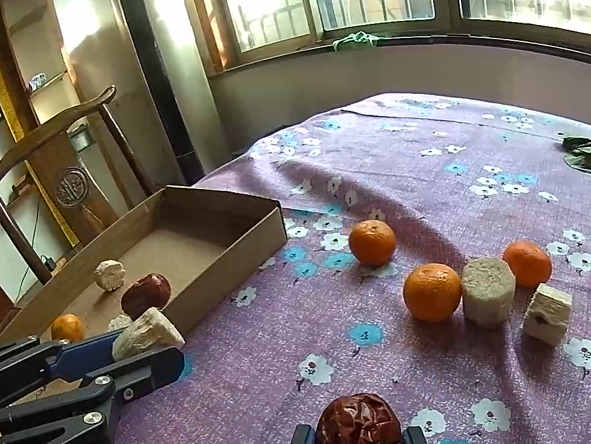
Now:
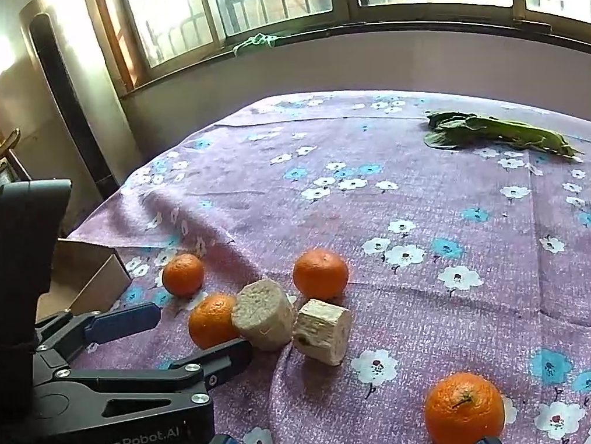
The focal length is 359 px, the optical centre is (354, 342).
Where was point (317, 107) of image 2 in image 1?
[446, 110]
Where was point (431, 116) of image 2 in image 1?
[566, 139]
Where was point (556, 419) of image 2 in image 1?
out of view
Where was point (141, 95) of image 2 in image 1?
[230, 78]
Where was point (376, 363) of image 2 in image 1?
[584, 350]
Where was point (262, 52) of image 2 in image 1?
[362, 50]
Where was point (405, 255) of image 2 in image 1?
[584, 262]
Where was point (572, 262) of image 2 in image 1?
out of view
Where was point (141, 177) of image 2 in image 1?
[270, 145]
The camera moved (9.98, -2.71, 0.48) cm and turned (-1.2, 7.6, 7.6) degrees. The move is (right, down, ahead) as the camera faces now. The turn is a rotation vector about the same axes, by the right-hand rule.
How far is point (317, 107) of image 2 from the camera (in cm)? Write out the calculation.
Same point in image 1: (446, 110)
Lens distortion: too large to triangulate
Estimated depth ≈ 50.9 cm
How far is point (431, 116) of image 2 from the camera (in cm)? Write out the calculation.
Same point in image 1: (566, 139)
Lens distortion: too large to triangulate
Estimated depth ≈ 38.4 cm
